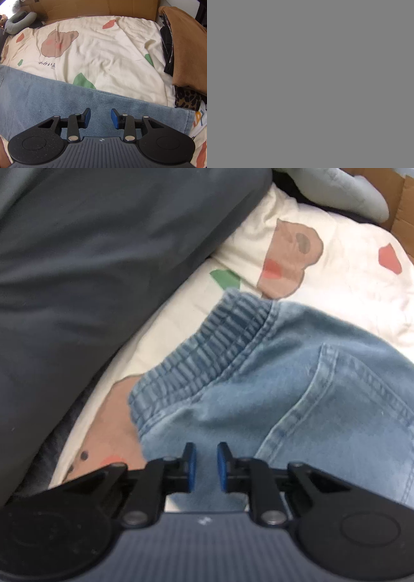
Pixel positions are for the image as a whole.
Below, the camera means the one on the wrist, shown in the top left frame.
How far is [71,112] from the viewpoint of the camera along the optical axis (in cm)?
19.9

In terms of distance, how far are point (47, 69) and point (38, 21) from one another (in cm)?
57.3

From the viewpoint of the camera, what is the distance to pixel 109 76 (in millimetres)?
229

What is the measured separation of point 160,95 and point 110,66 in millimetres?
137

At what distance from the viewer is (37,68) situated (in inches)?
11.22

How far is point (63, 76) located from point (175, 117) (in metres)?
0.292

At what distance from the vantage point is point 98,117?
0.623 ft

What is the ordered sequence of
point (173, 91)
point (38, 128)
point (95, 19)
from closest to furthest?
point (38, 128) → point (173, 91) → point (95, 19)

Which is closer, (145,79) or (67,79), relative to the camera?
(145,79)

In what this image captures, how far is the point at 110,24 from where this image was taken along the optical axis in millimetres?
321

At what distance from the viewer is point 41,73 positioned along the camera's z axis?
26.9 centimetres

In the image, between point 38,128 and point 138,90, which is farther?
point 138,90

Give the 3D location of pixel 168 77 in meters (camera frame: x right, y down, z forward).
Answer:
(0.166, -0.031, 0.202)

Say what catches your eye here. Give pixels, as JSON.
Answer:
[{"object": "brown garment", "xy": [187, 51]}, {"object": "grey neck pillow", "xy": [19, 24]}]

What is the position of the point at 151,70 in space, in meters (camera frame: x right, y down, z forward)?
(0.119, -0.047, 0.209)

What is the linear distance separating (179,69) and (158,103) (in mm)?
85

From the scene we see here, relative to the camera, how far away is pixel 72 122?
0.081 metres

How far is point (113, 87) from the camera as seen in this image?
0.215m
